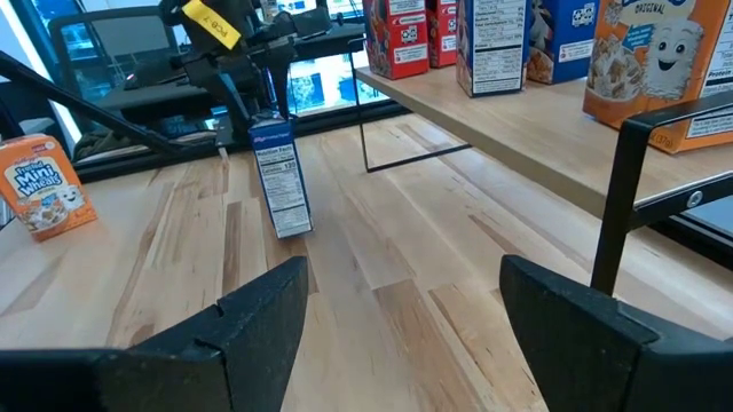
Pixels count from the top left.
* **the blue cereal box at 270,133 ahead of fingertips along the approach axis:** 258 mm
* **sensor-to-red cardboard mini cereal box at 395,16 distance:** 355 mm
* **the blue cereal box at 270,133 lateral offset relative to the gripper:** 109 mm to the left
* **EE-frame vertical error the red cardboard mini cereal box at 395,16:** 102 mm up
